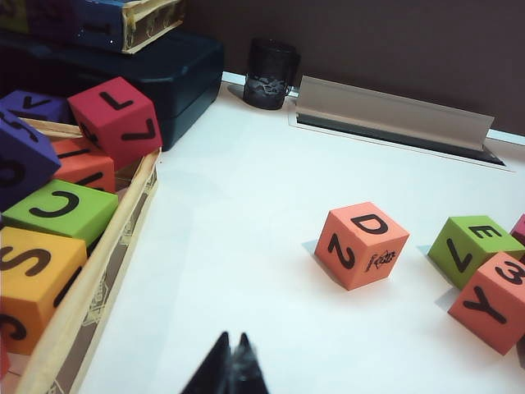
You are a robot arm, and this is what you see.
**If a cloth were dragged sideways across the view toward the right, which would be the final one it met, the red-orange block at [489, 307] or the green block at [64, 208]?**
The red-orange block.

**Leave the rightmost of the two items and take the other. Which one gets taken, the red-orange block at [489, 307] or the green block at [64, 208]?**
The green block.

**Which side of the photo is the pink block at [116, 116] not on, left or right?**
Right.

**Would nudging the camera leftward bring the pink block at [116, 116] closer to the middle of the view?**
Yes.

